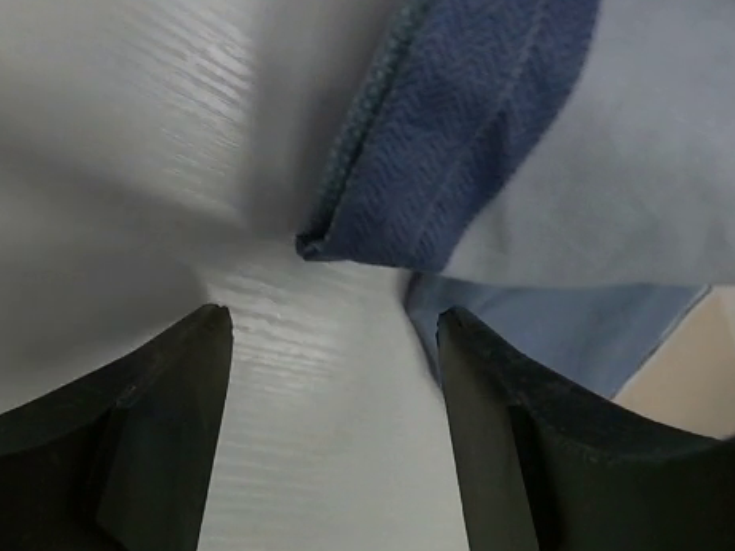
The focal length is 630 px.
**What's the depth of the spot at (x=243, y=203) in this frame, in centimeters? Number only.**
14.1

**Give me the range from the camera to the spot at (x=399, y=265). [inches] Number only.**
5.6

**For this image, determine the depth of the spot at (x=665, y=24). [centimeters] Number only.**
12.2

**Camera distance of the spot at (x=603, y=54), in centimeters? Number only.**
12.0

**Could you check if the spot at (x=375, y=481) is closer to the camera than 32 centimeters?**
yep

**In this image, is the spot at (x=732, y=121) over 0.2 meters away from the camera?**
nope

